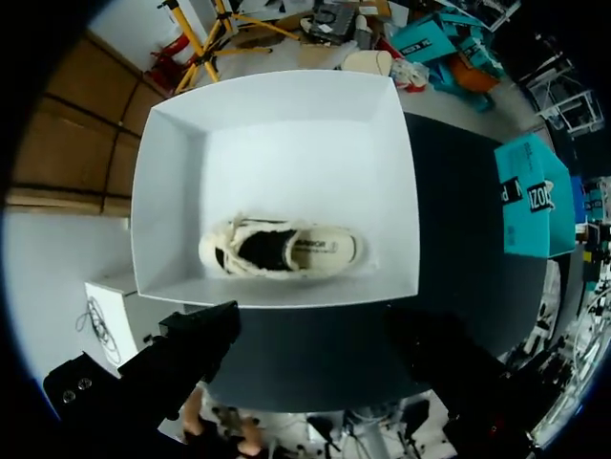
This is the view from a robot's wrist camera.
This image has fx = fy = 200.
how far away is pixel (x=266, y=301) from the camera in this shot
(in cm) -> 22.0 cm, roughly.
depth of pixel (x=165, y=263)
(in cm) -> 27.4 cm.
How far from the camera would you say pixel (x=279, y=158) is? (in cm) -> Looks like 33.8 cm.
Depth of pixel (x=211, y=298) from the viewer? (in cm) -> 22.0 cm, roughly.
